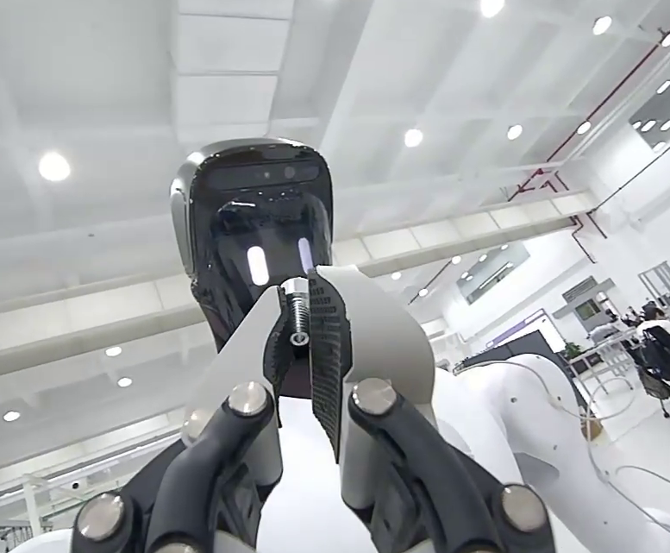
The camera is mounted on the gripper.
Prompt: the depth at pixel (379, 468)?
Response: Around 0.08 meters

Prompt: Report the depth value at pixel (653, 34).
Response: Around 5.24 meters

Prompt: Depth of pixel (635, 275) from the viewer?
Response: Around 6.75 meters

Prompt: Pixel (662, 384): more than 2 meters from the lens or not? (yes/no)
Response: Yes

